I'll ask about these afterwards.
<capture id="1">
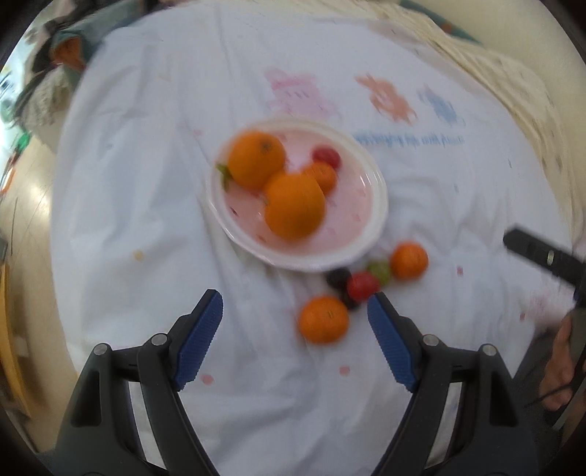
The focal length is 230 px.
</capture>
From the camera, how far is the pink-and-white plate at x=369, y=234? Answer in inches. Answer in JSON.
{"result_in": 8.8}

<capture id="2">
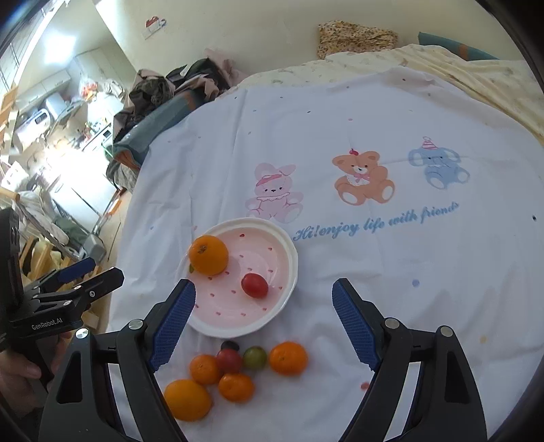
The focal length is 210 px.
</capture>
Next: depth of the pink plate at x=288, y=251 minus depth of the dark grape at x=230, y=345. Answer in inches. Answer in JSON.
{"result_in": 2.1}

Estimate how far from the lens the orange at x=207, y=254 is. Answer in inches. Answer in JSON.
{"result_in": 11.9}

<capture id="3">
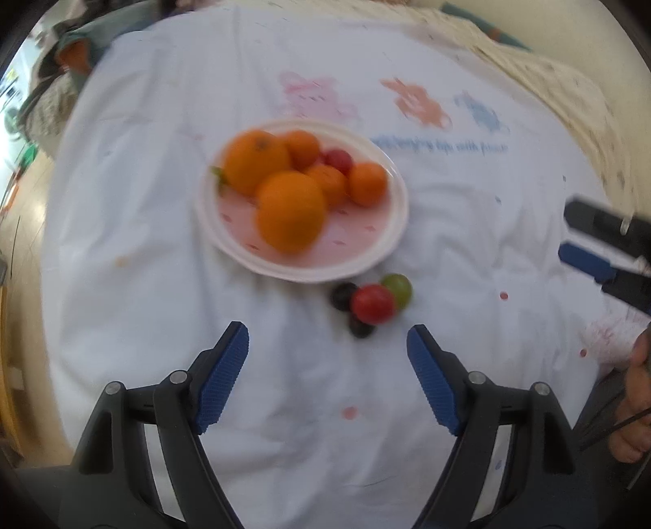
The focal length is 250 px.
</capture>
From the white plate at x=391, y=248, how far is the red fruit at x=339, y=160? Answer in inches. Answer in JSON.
{"result_in": 4.3}

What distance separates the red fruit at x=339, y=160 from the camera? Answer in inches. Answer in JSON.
{"result_in": 9.5}

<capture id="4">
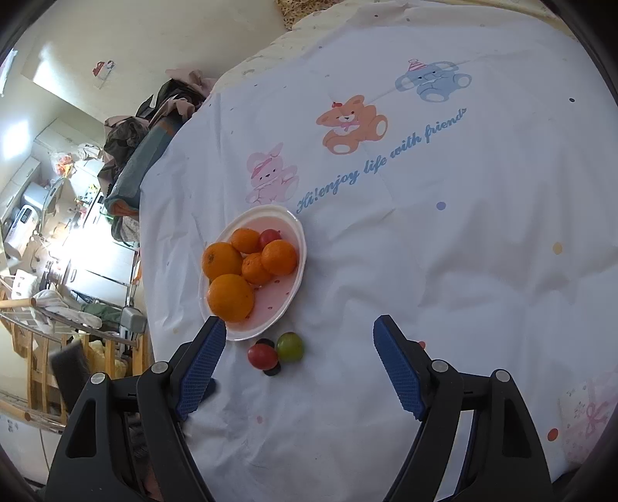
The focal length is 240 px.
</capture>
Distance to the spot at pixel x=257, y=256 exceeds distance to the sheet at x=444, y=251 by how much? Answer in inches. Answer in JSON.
{"result_in": 4.6}

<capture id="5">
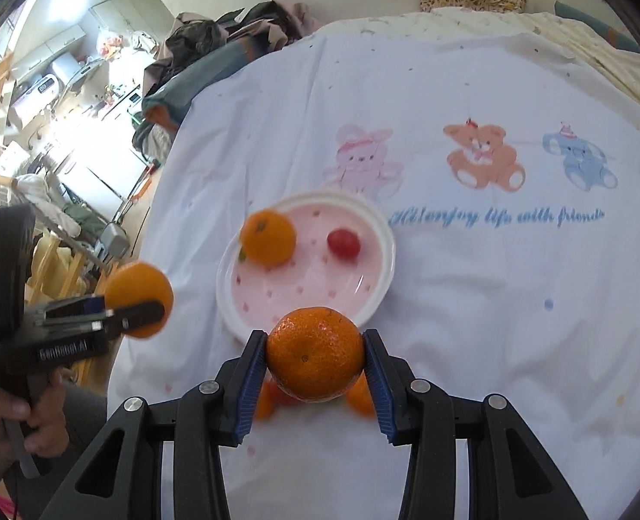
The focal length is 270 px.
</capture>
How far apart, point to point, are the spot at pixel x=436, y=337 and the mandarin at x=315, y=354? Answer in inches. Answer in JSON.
{"result_in": 5.9}

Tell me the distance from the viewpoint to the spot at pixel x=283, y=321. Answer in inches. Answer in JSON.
{"result_in": 4.4}

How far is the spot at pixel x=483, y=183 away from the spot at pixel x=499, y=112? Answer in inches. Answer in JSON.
{"result_in": 6.8}

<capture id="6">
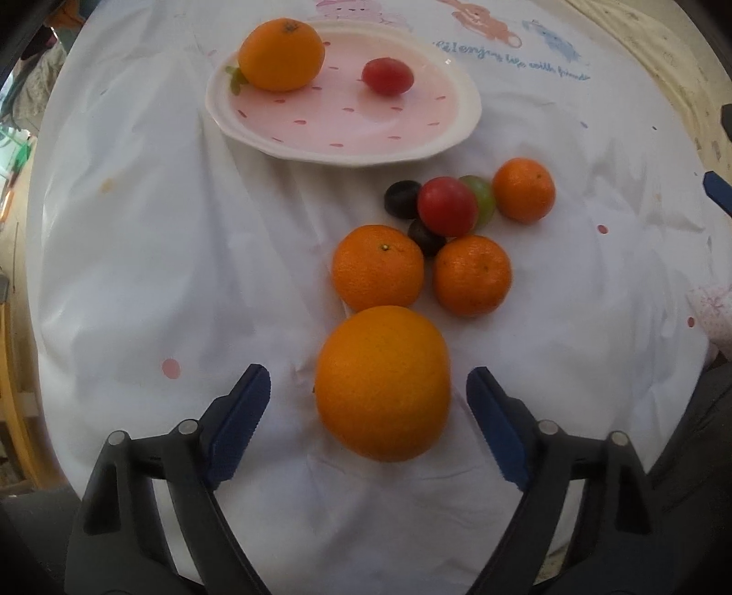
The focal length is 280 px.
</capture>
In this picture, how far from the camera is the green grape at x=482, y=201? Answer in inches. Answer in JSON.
{"result_in": 5.7}

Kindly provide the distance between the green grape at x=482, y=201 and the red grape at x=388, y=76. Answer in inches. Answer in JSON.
{"result_in": 4.5}

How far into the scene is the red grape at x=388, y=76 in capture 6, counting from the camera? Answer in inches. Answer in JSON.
{"result_in": 6.2}

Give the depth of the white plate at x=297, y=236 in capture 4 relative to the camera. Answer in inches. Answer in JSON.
{"result_in": 11.7}

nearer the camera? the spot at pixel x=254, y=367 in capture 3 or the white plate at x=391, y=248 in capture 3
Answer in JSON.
{"result": "spot at pixel x=254, y=367 in capture 3"}

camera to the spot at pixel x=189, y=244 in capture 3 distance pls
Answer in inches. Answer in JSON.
{"result_in": 7.4}

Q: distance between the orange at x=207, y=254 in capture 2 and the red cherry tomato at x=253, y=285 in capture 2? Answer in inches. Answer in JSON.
{"result_in": 3.3}

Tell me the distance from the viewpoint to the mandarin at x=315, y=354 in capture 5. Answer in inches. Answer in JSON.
{"result_in": 3.9}

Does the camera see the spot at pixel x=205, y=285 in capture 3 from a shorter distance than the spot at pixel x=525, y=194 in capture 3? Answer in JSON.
{"result": true}

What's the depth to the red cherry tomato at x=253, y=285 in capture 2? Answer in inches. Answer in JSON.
{"result_in": 10.7}

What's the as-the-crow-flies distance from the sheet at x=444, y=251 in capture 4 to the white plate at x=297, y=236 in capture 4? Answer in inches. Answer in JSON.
{"result_in": 6.8}

